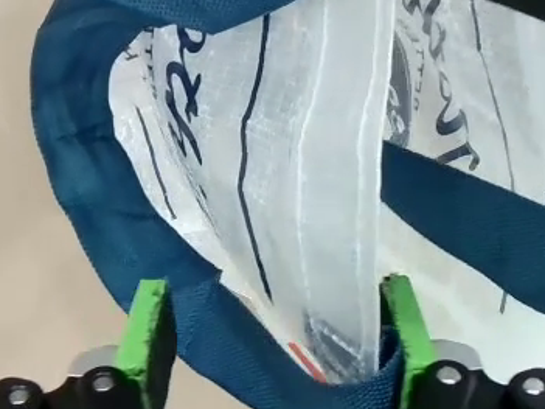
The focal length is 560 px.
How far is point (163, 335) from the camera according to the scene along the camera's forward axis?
5.11 inches

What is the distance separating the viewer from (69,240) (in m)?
0.35

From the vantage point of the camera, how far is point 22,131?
32.0 centimetres

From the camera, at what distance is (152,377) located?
0.11 m

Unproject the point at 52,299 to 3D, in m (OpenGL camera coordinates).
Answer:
(-0.147, -0.064, -0.354)

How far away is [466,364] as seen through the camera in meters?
0.11

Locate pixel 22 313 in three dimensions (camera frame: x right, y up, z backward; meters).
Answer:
(-0.166, -0.074, -0.347)

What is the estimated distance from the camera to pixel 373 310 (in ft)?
0.41

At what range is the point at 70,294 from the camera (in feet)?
1.18

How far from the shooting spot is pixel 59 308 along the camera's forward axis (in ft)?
1.17

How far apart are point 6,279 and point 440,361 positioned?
12.13 inches

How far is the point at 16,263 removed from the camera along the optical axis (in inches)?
13.29

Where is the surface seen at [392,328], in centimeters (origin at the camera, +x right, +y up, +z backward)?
(2.7, -2.8, -12.4)
